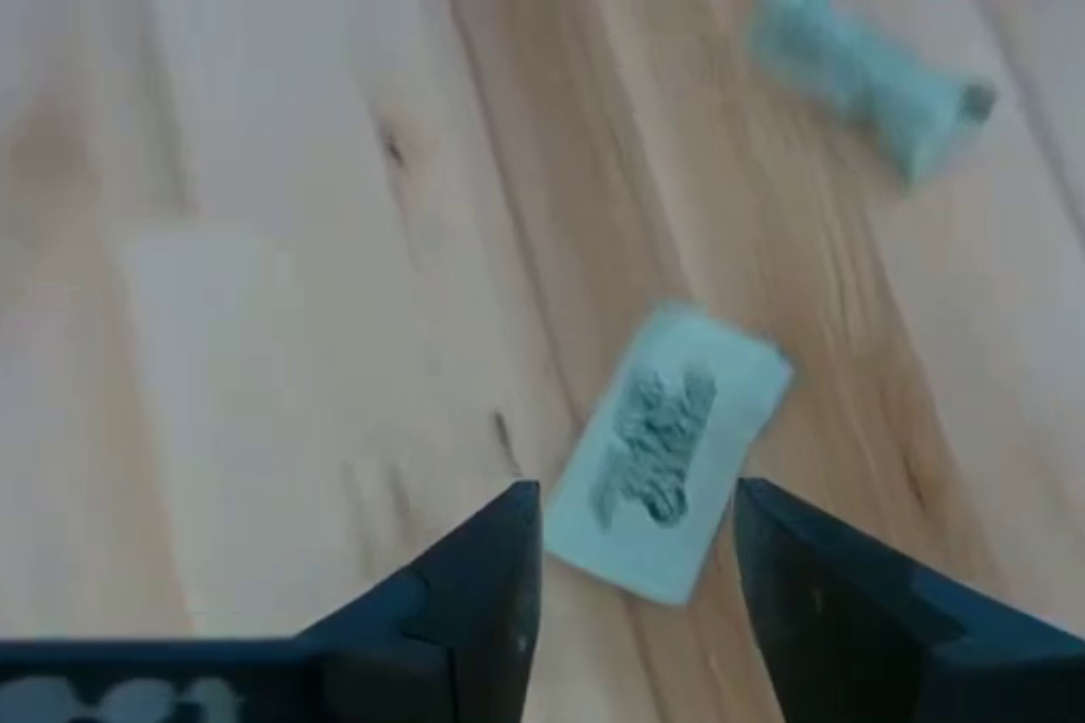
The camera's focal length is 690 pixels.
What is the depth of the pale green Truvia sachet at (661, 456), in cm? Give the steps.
True size ≈ 6.3 cm
Endpoints: (604, 579), (723, 324)
Size in the image = √((723 − 604)² + (579 − 324)²) = 281 px
Depth = focal length × true size / size in the image = 690 × 6.3 / 281 = 15.5 cm
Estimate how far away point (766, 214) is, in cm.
16.3
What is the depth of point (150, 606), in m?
0.157
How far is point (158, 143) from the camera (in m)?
0.176
